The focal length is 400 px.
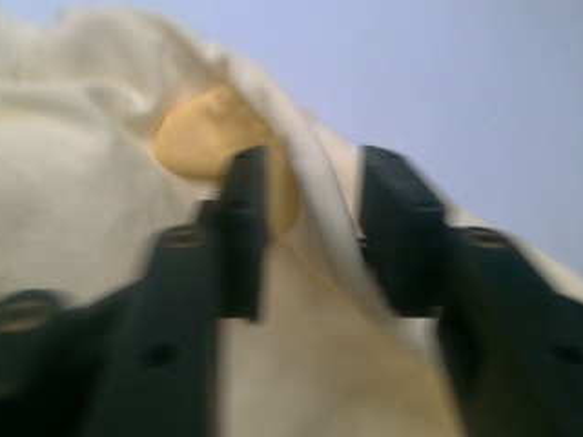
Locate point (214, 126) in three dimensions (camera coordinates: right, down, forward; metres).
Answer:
(-0.030, -0.035, 0.151)

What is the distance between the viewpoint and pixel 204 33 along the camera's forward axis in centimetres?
18.5

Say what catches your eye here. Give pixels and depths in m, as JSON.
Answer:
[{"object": "garment", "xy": [37, 208], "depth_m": 0.122}]

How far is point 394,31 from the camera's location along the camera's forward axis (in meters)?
0.227

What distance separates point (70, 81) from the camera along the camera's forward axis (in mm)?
143

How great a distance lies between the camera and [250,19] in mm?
198

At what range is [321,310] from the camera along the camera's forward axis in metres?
0.156

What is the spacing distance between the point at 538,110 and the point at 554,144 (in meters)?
0.024

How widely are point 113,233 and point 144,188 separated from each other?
20 mm

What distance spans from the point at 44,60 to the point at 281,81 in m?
0.098

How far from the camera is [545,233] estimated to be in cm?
19.9

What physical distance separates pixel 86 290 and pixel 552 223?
216 mm

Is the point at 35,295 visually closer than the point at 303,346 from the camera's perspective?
Yes

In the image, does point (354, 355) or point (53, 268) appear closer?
point (53, 268)

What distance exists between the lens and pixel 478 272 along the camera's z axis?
71mm

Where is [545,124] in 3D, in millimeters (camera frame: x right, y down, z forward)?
(151, -56, 235)

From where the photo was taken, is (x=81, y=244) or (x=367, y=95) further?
(x=367, y=95)

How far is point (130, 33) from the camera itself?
14.9 cm
